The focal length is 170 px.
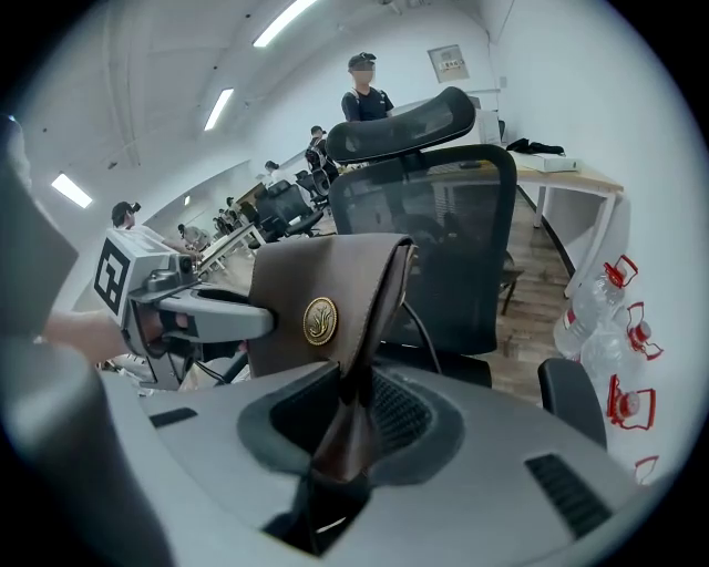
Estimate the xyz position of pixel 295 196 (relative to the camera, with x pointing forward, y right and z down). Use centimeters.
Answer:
(222.2, -85.3, -124.5)

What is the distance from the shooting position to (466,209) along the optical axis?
13.21 inches

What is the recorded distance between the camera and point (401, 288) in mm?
101

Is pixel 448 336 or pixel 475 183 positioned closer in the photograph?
pixel 475 183

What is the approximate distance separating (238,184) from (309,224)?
12.481ft

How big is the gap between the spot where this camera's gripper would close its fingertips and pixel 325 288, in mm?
54

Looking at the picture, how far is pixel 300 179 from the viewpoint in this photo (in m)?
2.995

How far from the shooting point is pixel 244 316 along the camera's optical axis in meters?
0.119

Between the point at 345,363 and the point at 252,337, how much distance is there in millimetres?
84

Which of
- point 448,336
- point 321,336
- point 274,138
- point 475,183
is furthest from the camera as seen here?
point 274,138

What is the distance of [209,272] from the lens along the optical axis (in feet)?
12.089

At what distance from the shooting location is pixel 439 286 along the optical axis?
400mm

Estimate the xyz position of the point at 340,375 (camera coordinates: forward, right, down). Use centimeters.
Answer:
(10.1, -0.8, 6.2)

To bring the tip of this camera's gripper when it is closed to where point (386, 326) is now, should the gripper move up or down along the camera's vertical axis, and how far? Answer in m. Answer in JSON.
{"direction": "up", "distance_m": 0.026}

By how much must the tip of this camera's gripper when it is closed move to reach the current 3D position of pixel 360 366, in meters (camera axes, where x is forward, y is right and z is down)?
(-0.006, 0.011, 0.001)

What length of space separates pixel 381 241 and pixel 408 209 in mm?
362

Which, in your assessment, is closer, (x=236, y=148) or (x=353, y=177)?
(x=353, y=177)

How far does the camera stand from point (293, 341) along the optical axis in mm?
135

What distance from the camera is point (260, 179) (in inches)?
152.18

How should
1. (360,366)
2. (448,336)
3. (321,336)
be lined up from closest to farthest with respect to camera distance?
(360,366) < (321,336) < (448,336)

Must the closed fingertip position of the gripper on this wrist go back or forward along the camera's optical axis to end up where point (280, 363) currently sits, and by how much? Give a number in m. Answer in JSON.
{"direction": "forward", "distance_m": 0.033}

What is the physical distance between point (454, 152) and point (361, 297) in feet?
1.519

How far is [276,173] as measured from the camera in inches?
123.95

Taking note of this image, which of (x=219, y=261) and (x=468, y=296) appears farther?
(x=219, y=261)

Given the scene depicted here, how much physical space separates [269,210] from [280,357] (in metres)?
2.615

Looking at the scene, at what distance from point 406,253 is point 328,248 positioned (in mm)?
59

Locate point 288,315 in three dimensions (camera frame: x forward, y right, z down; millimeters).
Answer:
(138, -56, 29)
